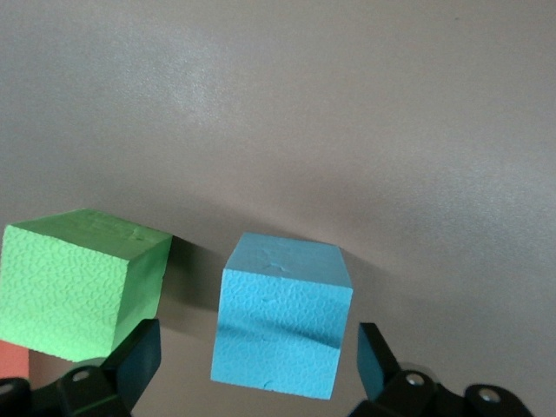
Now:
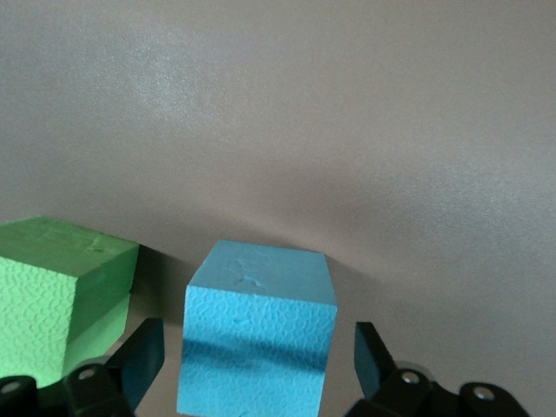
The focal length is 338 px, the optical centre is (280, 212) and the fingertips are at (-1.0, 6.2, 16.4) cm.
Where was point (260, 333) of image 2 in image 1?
[285, 311]
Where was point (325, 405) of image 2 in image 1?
[339, 379]
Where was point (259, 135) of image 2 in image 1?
[282, 139]
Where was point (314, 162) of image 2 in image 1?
[332, 164]
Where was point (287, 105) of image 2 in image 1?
[308, 112]
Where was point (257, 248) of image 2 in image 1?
[279, 240]
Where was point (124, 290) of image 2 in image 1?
[159, 276]
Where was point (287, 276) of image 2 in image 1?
[308, 264]
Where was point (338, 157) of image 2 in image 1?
[353, 160]
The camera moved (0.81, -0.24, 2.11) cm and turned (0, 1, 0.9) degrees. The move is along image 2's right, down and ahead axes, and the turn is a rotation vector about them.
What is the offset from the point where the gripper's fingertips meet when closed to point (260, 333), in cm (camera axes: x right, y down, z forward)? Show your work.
Match in image 1: (285, 311)
Lens distortion: small
Without the rotation = (285, 311) rotated by (0, -1, -0.9) degrees = (281, 311)
Shift in y = 311 − 333 = -22 px
Pixels from centre = 311 − 212 = 99 px
Depth = (focal length × move down − pixels from centre × move ahead) / shift = (338 × (-0.24) − 99 × 2.11) / (-22) = (-81.12 − 208.89) / (-22) = -290.01 / (-22) = 13.2 cm
Right of the camera = (x − centre x) × depth / focal length = (260 − 280) × 13.2 / 338 = -0.8 cm
Down from the camera = (y − centre y) × depth / focal length = (333 − 212) × 13.2 / 338 = 4.7 cm
From the fingertips = (right, down, depth) − fingertips = (-0.8, 4.7, 13.2) − (-1.0, 6.2, 16.4) = (0.2, -1.5, -3.2) cm
Between the fingers? maybe
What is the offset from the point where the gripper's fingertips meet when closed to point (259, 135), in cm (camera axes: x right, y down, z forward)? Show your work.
Match in image 1: (282, 139)
Lens distortion: small
Without the rotation = (282, 139) rotated by (0, -1, -0.9) degrees = (275, 139)
Shift in x = 275 − 259 = 16 px
Pixels from centre = 275 − 280 = -5 px
Depth = (focal length × move right − pixels from centre × move ahead) / shift = (338 × 0.81 − (-5) × 2.11) / 16 = (273.78 − (-10.55)) / 16 = 284.33 / 16 = 17.8 cm
Right of the camera = (x − centre x) × depth / focal length = (259 − 280) × 17.8 / 338 = -1.1 cm
Down from the camera = (y − centre y) × depth / focal length = (135 − 212) × 17.8 / 338 = -4.1 cm
From the fingertips = (right, down, depth) − fingertips = (-1.1, -4.1, 17.8) − (-1.0, 6.2, 16.4) = (-0.1, -10.3, 1.4) cm
Between the fingers? no
